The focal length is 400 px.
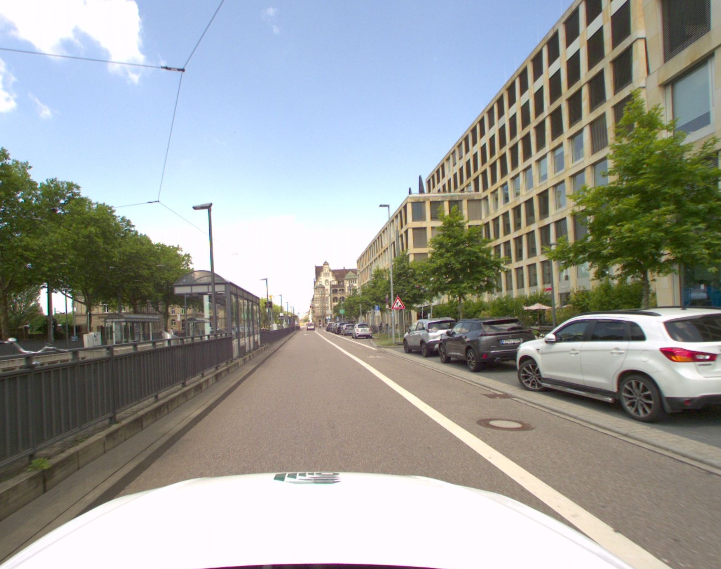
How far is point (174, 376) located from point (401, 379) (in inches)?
243

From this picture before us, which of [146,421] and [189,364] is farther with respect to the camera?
[189,364]

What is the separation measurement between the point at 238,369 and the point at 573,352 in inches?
349

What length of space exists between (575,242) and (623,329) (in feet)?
21.0

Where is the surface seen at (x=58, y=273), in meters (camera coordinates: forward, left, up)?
(29.92, 25.05, 1.04)

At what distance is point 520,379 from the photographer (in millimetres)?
9144

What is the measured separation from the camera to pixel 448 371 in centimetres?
1256

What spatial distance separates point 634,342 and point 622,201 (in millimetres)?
6303

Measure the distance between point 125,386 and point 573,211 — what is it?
11.8 meters

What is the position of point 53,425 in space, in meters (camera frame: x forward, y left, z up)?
(3.26, 2.88, -1.30)

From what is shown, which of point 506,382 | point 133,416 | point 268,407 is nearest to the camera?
point 133,416

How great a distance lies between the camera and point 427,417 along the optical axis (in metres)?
6.45

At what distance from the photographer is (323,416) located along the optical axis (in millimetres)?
6355

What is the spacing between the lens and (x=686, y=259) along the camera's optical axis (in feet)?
36.8

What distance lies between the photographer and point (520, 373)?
359 inches

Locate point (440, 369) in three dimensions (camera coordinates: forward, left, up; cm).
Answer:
(1326, -249, -276)

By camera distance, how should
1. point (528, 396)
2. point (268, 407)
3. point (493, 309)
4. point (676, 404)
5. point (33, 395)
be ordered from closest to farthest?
point (33, 395)
point (676, 404)
point (268, 407)
point (528, 396)
point (493, 309)

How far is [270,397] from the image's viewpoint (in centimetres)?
786

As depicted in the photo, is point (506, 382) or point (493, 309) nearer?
point (506, 382)

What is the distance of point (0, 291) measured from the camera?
120 feet

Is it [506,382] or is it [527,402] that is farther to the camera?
[506,382]

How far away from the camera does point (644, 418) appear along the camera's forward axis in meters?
6.22

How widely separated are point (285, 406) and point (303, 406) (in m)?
0.33
